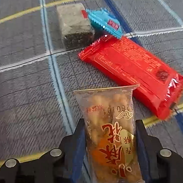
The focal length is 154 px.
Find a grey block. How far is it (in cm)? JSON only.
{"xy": [74, 27], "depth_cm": 15.7}
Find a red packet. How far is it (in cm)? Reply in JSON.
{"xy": [132, 70], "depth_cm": 15.4}
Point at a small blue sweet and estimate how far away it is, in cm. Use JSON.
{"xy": [105, 22], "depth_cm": 15.7}
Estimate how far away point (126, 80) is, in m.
0.148
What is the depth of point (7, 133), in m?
0.123
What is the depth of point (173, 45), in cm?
19.5
